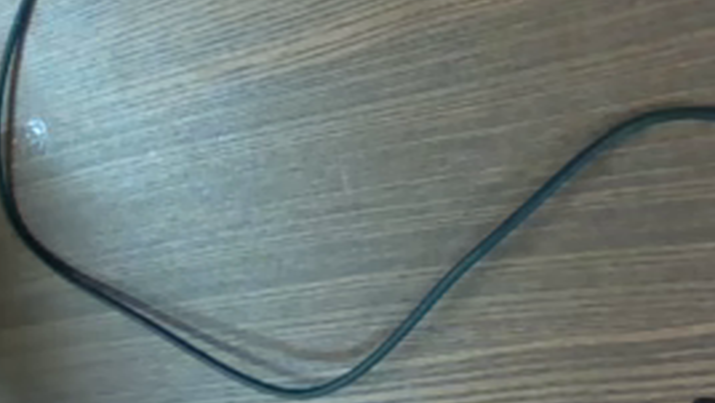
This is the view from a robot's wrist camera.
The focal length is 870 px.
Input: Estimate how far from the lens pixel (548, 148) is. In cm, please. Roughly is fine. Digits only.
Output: 31
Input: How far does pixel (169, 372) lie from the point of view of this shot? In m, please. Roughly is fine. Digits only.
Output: 0.37
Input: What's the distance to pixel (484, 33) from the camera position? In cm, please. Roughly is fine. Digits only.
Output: 31
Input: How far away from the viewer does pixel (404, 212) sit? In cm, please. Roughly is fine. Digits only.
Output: 33
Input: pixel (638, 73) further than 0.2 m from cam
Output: yes
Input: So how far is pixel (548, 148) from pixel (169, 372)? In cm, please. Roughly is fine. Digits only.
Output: 18
